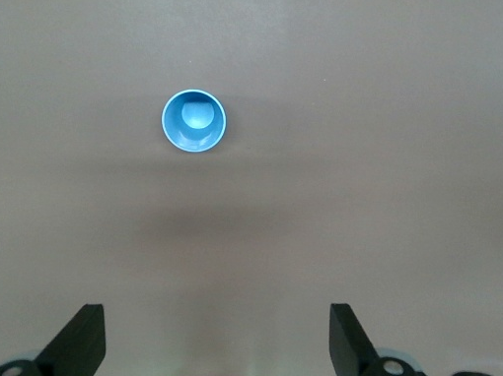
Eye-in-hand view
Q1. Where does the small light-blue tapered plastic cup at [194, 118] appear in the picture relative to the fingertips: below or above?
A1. In the picture, the small light-blue tapered plastic cup at [194, 118] is above the fingertips.

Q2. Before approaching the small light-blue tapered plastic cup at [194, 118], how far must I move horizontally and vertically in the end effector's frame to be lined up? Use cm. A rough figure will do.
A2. Go 6cm left and 10cm up.

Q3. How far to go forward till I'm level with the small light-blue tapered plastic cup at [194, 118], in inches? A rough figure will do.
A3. That'd be 16in.

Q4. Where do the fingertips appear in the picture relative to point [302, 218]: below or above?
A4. In the picture, the fingertips are below point [302, 218].

